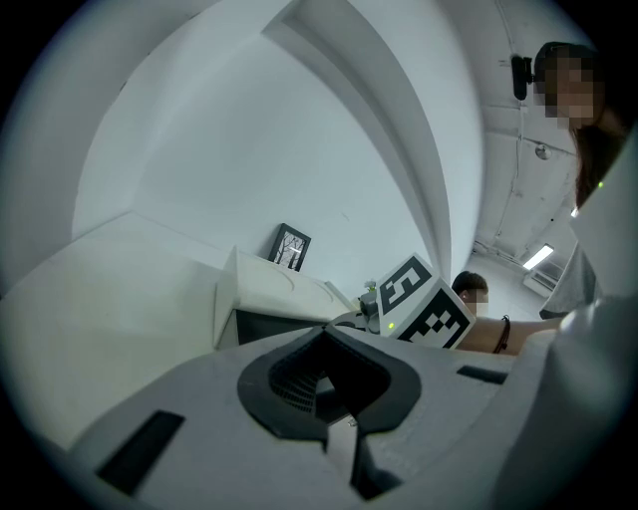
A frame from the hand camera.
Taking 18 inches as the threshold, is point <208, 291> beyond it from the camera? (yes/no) no
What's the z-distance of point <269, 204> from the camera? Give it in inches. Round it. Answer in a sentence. I'd say 16 inches.
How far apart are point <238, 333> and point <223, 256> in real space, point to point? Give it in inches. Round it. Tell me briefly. Approximately 12 inches.
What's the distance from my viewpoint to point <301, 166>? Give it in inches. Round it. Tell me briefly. Looks like 16 inches.
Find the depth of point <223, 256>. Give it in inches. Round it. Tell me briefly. 14 inches.
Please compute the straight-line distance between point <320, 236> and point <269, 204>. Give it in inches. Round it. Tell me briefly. 8 inches
